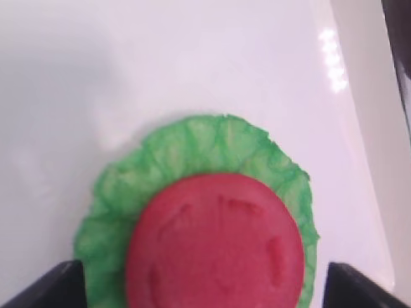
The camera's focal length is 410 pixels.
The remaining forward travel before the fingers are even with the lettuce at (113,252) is 3.5 cm.
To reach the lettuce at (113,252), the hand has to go left.
